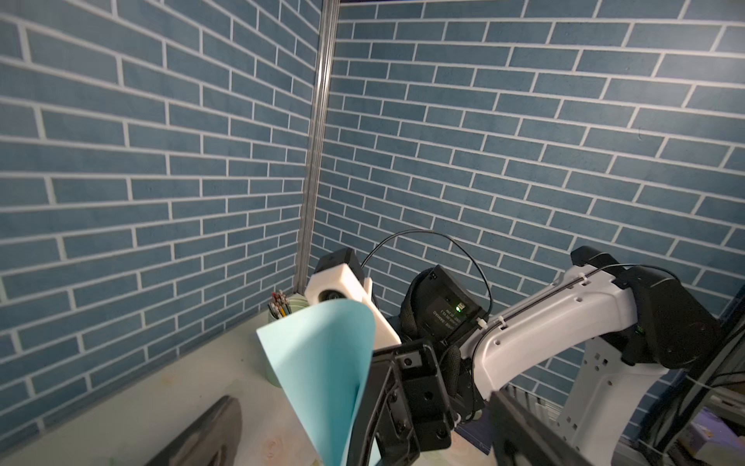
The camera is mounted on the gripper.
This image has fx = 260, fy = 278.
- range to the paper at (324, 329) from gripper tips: 6 cm
